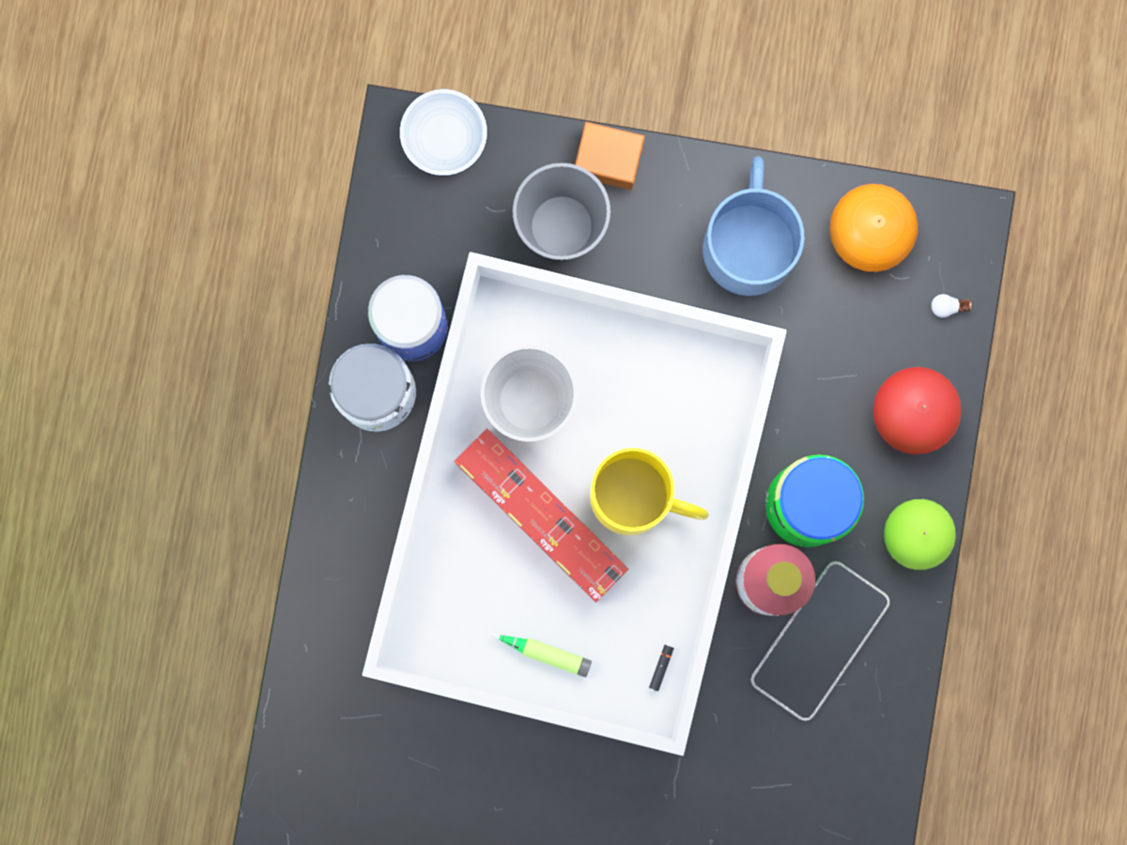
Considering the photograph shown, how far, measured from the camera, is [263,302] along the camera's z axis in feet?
10.103

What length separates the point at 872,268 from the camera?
2277mm

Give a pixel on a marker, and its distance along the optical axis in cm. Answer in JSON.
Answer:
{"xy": [548, 654], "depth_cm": 227.5}

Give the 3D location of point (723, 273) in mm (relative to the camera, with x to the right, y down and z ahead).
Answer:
(148, -137, 2254)

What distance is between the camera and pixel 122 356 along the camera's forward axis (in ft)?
10.085

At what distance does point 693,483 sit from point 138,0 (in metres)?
1.202

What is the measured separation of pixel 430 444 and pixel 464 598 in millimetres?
160

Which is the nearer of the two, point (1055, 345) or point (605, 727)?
point (605, 727)

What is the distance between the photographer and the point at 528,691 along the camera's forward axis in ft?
7.510

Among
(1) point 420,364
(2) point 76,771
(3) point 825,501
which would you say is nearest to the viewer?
(3) point 825,501

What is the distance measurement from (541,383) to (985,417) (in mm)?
938

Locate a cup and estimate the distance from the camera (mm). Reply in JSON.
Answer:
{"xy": [561, 210], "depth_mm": 2325}

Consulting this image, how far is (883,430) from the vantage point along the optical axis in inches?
89.08

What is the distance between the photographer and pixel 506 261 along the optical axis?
2.249 meters

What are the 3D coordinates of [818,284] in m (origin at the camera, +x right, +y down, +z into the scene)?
(0.243, -0.132, 2.323)

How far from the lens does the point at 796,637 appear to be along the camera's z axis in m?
2.288

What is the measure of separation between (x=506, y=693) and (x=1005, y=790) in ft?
3.201

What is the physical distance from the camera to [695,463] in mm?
2306

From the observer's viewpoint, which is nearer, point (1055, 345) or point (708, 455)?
point (708, 455)
